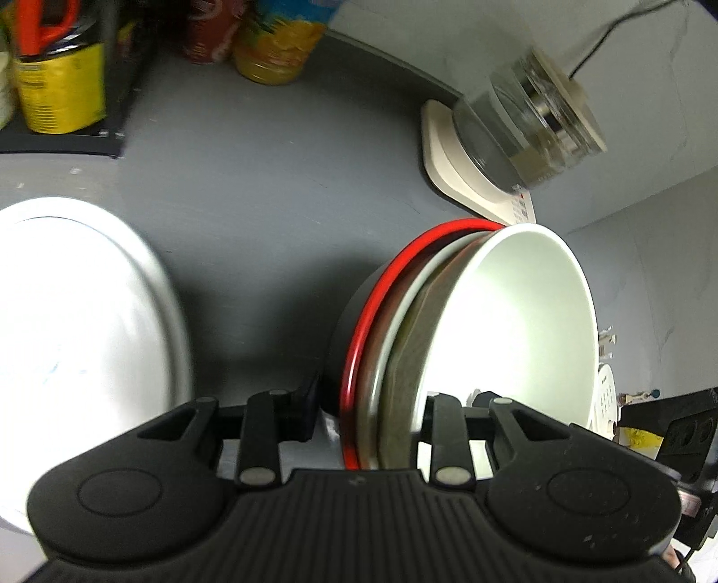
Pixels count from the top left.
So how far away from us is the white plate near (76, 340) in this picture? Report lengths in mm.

Approximately 148 mm.

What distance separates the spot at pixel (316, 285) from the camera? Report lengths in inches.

About 10.4 in from the camera.

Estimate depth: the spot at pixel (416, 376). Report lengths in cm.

9.6 cm from the camera.

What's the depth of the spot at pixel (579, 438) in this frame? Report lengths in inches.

Approximately 2.6 in.

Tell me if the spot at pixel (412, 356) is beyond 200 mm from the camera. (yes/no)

No

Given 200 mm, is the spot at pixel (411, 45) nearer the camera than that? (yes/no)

No

